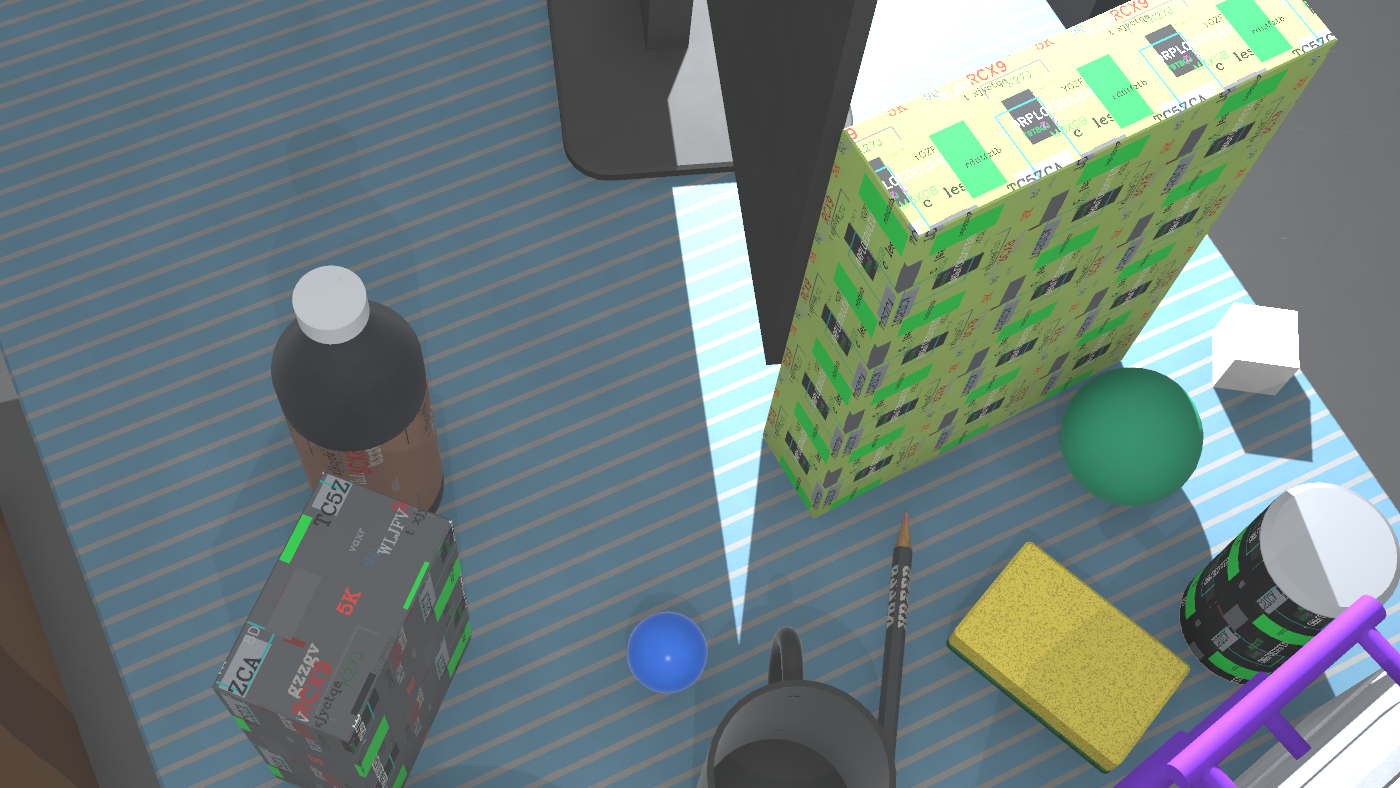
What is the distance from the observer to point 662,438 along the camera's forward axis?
908mm

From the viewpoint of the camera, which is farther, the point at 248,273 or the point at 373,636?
the point at 248,273

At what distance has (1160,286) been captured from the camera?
85.8 cm

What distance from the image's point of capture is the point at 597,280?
94.6cm

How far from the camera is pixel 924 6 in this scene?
1042 mm

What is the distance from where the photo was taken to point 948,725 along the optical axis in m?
0.853

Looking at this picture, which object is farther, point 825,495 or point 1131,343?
point 1131,343

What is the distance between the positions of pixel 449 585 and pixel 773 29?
281 mm

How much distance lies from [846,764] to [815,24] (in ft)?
1.188

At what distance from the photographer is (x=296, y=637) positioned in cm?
67.9

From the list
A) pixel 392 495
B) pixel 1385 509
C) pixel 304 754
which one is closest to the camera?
pixel 304 754

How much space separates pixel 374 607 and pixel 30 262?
0.369 m

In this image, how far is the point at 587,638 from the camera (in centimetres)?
85.9

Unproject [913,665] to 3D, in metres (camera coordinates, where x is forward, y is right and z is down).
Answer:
(0.865, 0.109, 0.138)

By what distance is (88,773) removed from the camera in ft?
5.002

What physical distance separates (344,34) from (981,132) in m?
0.488

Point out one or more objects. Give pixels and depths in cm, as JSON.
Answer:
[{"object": "bottle", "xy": [357, 391], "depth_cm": 72.8}]

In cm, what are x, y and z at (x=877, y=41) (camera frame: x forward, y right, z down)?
(102.8, 10.7, -21.3)
